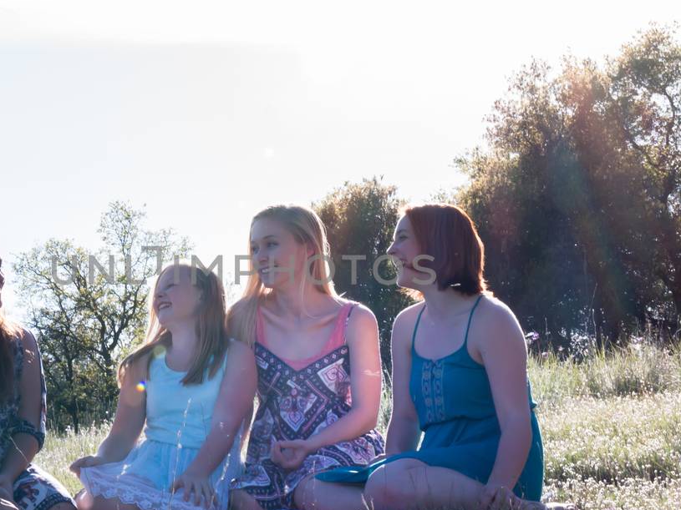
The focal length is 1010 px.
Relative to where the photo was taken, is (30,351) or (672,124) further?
(672,124)

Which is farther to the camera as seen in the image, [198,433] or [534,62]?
[534,62]

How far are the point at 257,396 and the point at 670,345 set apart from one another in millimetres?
10093

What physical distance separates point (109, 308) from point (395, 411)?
34328 millimetres

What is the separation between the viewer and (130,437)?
650cm

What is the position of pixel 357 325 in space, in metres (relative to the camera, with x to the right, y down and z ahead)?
(0.10, 0.45, 6.49)

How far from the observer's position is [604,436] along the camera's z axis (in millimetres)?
8342

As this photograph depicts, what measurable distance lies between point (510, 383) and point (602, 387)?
7580 mm

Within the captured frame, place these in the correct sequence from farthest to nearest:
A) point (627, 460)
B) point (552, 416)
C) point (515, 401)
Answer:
point (552, 416)
point (627, 460)
point (515, 401)

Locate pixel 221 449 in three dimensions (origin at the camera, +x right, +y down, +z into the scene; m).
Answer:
(-0.71, 1.15, 5.94)

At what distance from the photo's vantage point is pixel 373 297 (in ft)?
102

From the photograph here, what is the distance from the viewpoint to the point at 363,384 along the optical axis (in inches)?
247

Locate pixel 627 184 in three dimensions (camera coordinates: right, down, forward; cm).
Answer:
(798, -198, 2935)

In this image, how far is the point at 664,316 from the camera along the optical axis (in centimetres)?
3054

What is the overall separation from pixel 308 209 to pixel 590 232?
2383cm

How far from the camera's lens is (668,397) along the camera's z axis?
10.6m

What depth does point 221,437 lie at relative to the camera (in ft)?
19.5

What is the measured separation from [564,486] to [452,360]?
1574 mm

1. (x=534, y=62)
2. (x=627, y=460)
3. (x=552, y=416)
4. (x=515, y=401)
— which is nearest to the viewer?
(x=515, y=401)

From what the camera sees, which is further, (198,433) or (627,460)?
(627,460)

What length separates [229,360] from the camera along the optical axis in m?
6.22

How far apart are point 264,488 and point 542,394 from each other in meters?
6.66

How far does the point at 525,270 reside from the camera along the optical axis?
2974 cm
